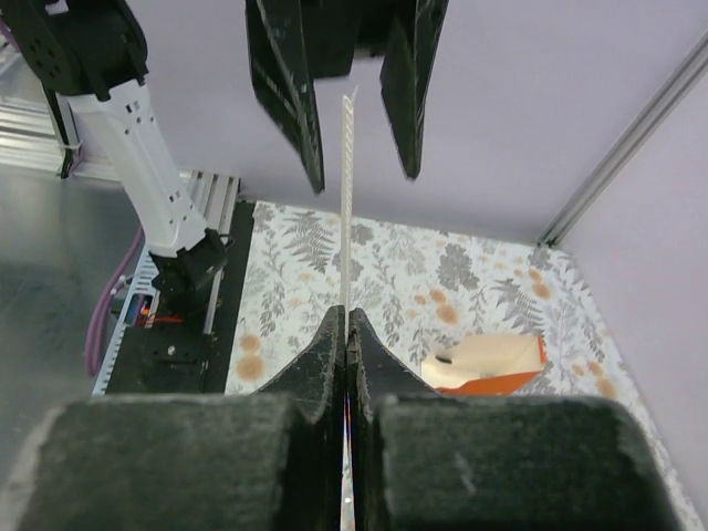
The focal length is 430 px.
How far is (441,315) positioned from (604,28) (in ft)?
1.743

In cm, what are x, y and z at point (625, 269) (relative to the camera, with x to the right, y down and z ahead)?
(52.7, 0.4, 82.8)

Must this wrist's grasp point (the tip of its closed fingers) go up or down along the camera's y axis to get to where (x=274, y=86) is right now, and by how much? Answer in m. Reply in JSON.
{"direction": "up", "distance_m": 0.116}

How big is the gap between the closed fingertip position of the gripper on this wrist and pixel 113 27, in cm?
41.0

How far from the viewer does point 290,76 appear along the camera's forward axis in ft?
0.674

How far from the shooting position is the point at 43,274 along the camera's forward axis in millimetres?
628

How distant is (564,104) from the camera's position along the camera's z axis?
779 mm

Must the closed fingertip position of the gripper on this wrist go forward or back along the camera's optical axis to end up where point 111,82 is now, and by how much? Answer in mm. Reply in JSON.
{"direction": "forward", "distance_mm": 261}

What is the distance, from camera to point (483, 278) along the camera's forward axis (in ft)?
2.816

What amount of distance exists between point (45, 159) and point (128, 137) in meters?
0.471

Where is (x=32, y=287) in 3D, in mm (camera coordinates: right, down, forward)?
(-457, 29, 613)

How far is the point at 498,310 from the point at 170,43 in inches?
28.21

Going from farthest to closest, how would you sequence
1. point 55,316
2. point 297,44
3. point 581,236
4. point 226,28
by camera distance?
point 581,236 > point 226,28 > point 55,316 > point 297,44

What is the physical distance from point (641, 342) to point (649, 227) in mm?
210

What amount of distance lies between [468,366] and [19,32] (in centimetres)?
67.0

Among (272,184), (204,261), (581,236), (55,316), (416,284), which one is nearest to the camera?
(204,261)

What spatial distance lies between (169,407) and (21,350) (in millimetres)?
670

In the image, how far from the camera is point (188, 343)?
60.9 cm

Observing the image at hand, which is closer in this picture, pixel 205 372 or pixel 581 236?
pixel 205 372

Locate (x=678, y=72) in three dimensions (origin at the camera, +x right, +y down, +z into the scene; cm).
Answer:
(55.7, -33.2, 73.3)

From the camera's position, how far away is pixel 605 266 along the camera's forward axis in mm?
877

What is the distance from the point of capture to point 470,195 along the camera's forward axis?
93.0 cm

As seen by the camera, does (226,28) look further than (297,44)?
Yes

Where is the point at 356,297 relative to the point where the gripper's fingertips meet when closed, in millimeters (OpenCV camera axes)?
(10, 34, 599)

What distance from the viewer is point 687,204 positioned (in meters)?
0.720

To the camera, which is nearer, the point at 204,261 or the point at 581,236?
the point at 204,261

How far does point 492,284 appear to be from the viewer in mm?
853
